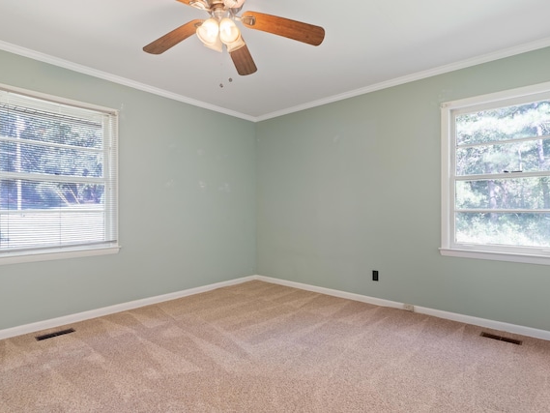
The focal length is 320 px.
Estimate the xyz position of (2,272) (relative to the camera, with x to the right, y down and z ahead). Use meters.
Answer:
(-2.32, 0.56, 2.78)

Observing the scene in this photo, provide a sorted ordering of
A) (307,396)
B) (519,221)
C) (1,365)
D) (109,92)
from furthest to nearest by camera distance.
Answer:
(109,92), (519,221), (1,365), (307,396)

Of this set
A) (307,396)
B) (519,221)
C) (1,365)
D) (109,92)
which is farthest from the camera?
(109,92)

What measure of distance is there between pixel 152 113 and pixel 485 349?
3.99 meters

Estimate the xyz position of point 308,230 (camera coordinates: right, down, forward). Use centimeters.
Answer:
(46, 33, 430)

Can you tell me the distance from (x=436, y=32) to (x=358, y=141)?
1.44 metres

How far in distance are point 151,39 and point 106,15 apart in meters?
0.38

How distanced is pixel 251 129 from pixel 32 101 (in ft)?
8.88

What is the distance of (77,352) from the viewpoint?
2513mm

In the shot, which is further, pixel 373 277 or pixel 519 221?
pixel 373 277

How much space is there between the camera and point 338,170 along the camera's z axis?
3.98 meters

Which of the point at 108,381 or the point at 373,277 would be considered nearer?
the point at 108,381

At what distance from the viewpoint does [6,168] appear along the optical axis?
280cm

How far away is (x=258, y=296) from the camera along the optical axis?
3.99 metres

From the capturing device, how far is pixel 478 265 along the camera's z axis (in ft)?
9.73

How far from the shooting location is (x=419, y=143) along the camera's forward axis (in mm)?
3307

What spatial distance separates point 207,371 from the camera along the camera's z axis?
221 cm

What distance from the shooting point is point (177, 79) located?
11.4 ft

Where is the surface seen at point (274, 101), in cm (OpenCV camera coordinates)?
(-1, -137, 415)

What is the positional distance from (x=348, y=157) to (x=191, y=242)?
7.34 ft

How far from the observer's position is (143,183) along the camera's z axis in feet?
12.0

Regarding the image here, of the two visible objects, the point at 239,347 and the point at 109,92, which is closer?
the point at 239,347

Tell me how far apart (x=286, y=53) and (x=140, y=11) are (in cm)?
120
